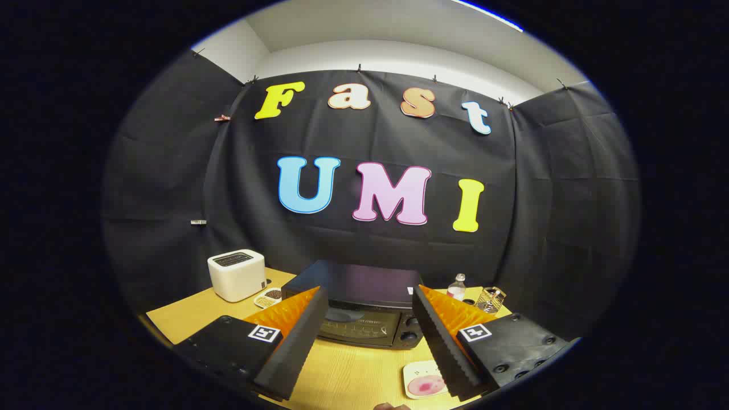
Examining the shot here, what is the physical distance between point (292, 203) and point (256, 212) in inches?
8.51

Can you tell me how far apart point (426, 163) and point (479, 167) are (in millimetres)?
335

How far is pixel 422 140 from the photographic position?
0.885 meters

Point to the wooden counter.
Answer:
[353,376]

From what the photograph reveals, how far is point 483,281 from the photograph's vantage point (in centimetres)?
89.3

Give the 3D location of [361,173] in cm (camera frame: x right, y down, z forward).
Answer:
(-3.8, -21.4, 87.1)

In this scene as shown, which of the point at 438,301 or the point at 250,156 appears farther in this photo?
the point at 250,156

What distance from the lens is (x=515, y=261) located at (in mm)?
837

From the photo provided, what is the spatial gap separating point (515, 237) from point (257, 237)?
146.2 cm

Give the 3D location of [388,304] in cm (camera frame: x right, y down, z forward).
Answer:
(3.5, 20.4, 31.9)

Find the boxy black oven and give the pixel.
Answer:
(364,307)

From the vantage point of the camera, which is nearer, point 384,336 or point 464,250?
point 384,336

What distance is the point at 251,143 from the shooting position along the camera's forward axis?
85.2 centimetres

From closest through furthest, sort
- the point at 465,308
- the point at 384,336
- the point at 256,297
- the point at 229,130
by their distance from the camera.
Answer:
the point at 465,308 < the point at 384,336 < the point at 256,297 < the point at 229,130

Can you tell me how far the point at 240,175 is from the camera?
843 millimetres

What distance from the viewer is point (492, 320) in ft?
0.207

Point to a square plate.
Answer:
(424, 380)

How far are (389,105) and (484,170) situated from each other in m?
0.682

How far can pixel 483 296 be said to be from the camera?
536 millimetres

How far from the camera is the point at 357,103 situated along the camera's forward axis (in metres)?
0.885
